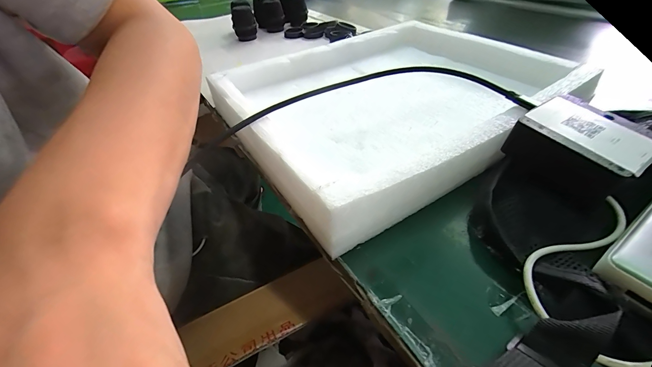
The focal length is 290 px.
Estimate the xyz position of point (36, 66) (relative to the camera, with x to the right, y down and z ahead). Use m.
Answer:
(-0.222, -0.090, 0.226)

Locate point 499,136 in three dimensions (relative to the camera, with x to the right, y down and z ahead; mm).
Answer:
(140, -38, 237)

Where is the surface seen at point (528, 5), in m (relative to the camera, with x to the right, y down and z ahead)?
(0.559, -0.490, 0.811)

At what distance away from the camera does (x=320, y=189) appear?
191 mm

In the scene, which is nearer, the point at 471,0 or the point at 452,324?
the point at 452,324

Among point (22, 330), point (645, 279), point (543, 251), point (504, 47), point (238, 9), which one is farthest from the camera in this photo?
point (238, 9)

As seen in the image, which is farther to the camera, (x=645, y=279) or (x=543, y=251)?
(x=543, y=251)

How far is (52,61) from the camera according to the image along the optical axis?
9.31 inches

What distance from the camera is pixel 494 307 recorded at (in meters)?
0.178

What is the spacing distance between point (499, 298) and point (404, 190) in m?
0.088

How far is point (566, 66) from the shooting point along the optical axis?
32.7cm

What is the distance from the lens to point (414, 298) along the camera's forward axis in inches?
7.25

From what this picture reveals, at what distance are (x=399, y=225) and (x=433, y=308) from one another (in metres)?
0.067

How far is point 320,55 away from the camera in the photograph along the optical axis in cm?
42.4

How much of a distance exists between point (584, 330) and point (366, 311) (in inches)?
4.29

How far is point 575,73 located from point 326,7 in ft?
3.045

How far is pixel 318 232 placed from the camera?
0.682ft

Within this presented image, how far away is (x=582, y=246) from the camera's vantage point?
0.643 feet

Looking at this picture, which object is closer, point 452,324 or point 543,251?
point 452,324

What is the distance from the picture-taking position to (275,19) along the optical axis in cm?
67.2

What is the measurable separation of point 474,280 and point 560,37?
91.9 cm

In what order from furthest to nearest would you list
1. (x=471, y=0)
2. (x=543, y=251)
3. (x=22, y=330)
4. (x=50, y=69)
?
(x=471, y=0) → (x=50, y=69) → (x=543, y=251) → (x=22, y=330)

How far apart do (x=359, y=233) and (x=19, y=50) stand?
27.8 centimetres
